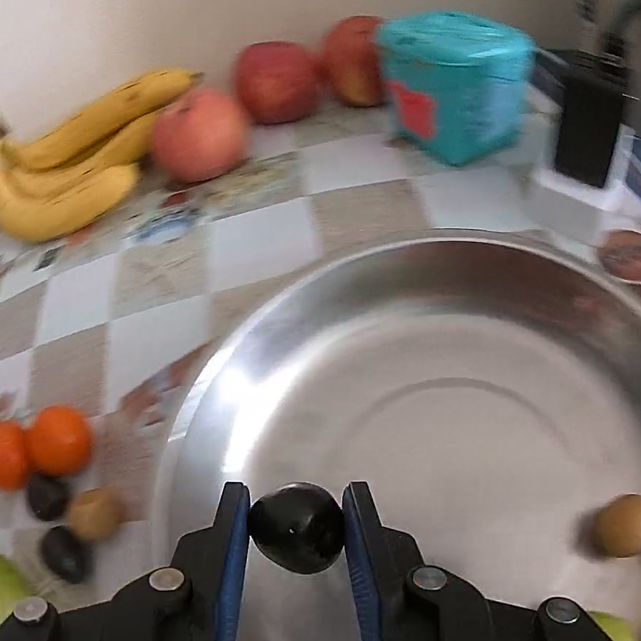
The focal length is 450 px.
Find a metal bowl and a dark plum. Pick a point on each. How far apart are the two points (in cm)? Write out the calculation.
Metal bowl: at (439, 289), depth ~ 19.6 cm
Dark plum: at (297, 529), depth ~ 10.4 cm
Difference in the image plane ~ 10.3 cm
Depth difference = 19.6 - 10.4 = 9.2 cm
Straight-line distance = sqrt(difference in the image plane**2 + depth difference**2) = sqrt(10.3**2 + 9.2**2) = 13.8 cm
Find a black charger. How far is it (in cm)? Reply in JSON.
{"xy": [588, 129], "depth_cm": 15.6}
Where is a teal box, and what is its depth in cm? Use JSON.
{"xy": [453, 86], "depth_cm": 19.8}
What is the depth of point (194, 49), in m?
0.323
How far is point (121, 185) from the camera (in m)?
0.296
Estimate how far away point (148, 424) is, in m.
0.218
